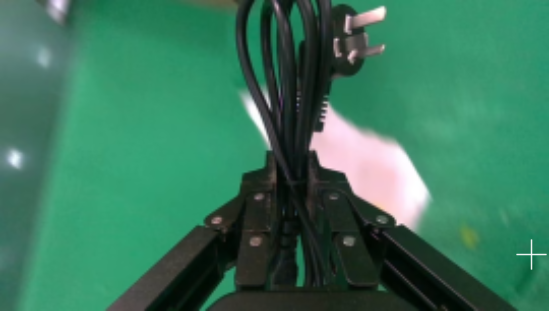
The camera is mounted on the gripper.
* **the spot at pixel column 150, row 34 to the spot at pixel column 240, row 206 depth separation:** 168 mm
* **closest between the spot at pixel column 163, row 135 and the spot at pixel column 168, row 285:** The spot at pixel column 168, row 285
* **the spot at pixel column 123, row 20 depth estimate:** 293 mm
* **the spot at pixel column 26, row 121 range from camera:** 342 mm
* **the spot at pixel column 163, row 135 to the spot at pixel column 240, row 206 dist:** 200 mm
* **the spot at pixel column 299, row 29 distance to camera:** 241 mm
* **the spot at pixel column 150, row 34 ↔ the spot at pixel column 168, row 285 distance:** 279 mm
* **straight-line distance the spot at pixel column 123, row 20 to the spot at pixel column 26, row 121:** 182 mm
